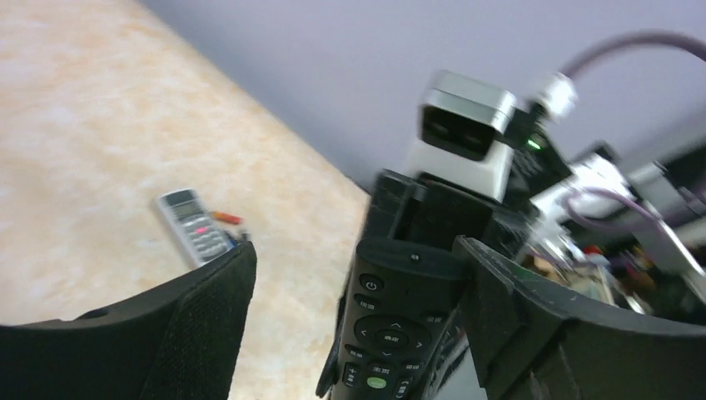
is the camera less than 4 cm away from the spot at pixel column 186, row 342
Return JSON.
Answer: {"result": false}
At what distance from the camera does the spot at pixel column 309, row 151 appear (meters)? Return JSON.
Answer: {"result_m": 0.751}
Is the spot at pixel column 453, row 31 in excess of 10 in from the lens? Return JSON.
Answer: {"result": true}
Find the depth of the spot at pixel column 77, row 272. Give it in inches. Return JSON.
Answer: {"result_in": 14.5}
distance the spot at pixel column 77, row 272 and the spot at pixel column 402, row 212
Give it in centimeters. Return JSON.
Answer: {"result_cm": 36.3}
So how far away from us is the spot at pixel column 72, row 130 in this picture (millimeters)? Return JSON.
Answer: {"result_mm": 441}
